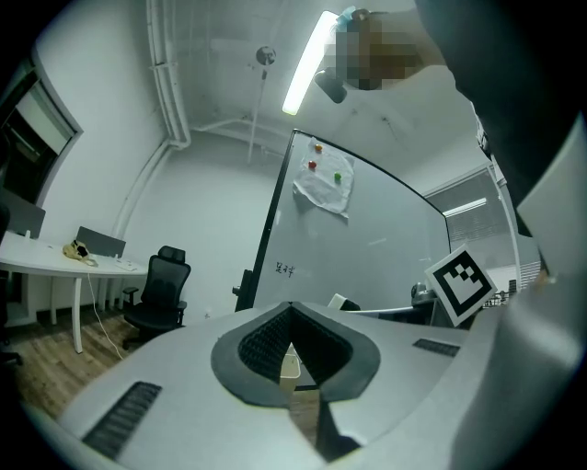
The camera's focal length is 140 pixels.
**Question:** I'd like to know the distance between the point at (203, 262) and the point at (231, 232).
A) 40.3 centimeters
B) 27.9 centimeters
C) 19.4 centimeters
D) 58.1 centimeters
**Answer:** D) 58.1 centimeters

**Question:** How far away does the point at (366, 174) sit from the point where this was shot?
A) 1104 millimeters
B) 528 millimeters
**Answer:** B) 528 millimeters

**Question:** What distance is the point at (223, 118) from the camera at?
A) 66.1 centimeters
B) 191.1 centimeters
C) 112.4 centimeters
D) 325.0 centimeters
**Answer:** B) 191.1 centimeters

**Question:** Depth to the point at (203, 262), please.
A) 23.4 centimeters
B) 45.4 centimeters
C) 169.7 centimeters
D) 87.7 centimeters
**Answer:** C) 169.7 centimeters

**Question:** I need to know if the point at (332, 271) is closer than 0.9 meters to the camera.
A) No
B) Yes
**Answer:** B) Yes

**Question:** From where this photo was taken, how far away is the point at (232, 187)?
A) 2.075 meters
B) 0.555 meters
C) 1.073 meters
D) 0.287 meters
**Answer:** A) 2.075 meters

